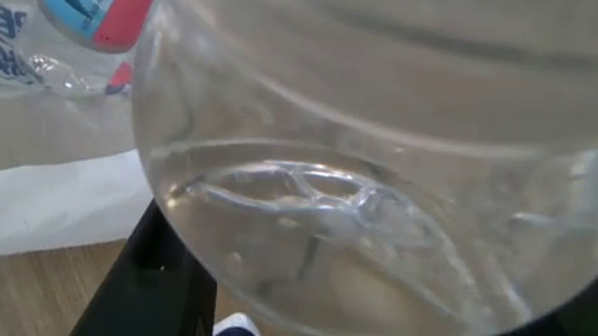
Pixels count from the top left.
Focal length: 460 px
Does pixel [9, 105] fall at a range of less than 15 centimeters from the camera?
No.
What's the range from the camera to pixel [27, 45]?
Approximately 26.2 centimeters.
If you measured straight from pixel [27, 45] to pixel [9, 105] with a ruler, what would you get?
Approximately 3.9 centimeters.
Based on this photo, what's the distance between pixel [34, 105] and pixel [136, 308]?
Approximately 23.1 centimeters.
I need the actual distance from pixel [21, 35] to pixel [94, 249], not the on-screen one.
Approximately 13.5 centimeters.
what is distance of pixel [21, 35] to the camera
Approximately 26.4 centimeters.
